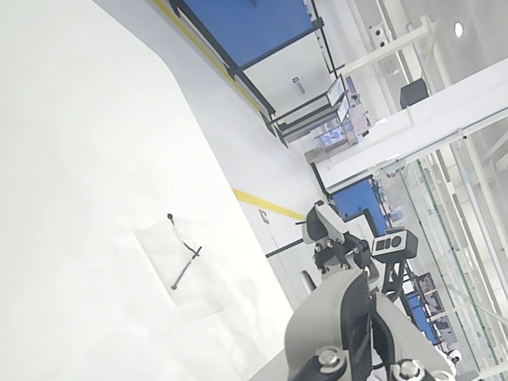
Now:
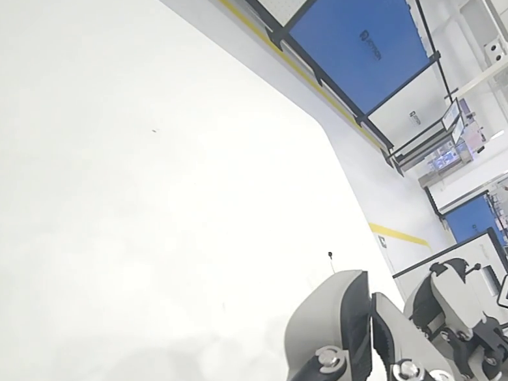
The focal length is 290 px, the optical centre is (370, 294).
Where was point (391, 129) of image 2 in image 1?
[272, 91]
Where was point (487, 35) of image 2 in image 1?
[372, 17]
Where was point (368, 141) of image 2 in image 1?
[244, 99]
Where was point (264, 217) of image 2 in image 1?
[70, 164]
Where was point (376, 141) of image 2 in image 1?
[255, 102]
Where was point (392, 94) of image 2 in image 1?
[273, 52]
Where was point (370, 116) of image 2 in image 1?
[245, 71]
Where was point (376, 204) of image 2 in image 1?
[257, 174]
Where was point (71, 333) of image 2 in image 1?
out of view
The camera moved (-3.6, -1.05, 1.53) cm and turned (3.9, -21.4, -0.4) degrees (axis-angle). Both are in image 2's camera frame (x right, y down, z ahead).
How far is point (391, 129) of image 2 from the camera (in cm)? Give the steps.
Same point in image 1: (272, 91)
Lens distortion: small
With the camera's turn undone = (272, 91) rotated by (-3.9, 21.4, 0.4) degrees = (387, 128)
Parallax in x = 387 - 391 = -4 px, too small to triangulate
Depth ~ 337.9 cm
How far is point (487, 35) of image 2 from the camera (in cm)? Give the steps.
Same point in image 1: (372, 17)
Lens distortion: small
With the camera's turn undone = (372, 17) rotated by (-3.9, 21.4, 0.4) degrees = (484, 34)
Parallax in x = 484 - 487 = -3 px, too small to triangulate
Depth ~ 380.3 cm
